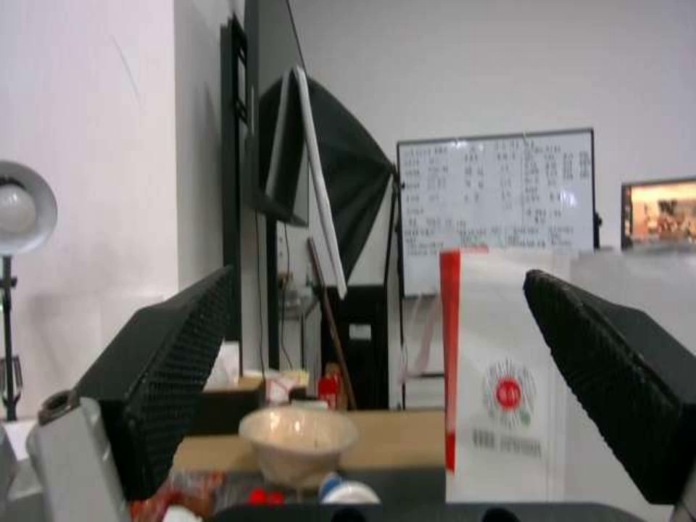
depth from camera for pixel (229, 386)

around 76.6 cm

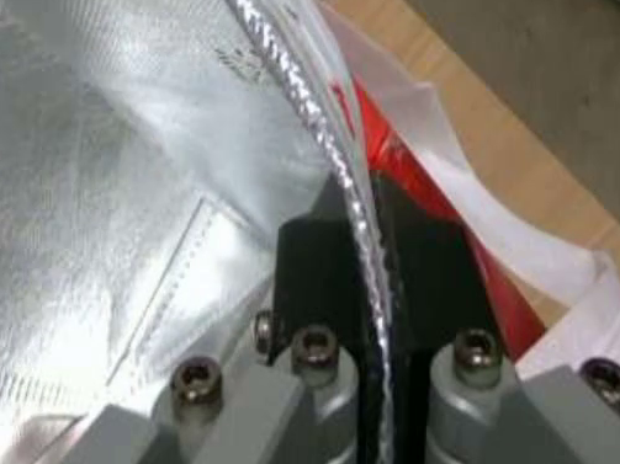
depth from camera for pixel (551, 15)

around 140.0 cm

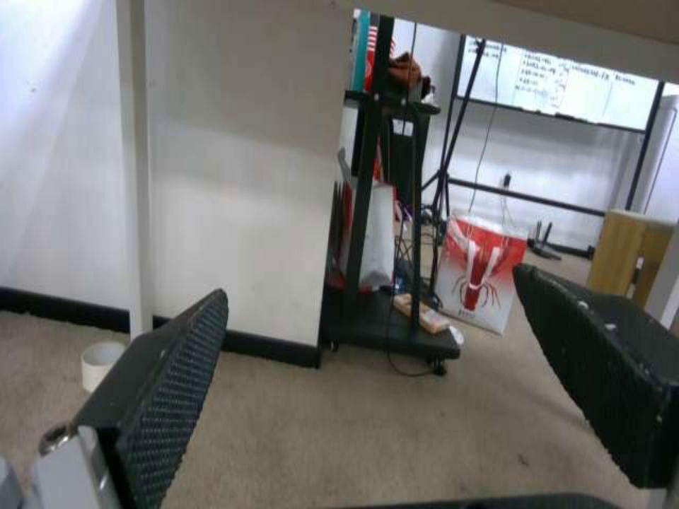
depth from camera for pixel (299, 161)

around 81.8 cm

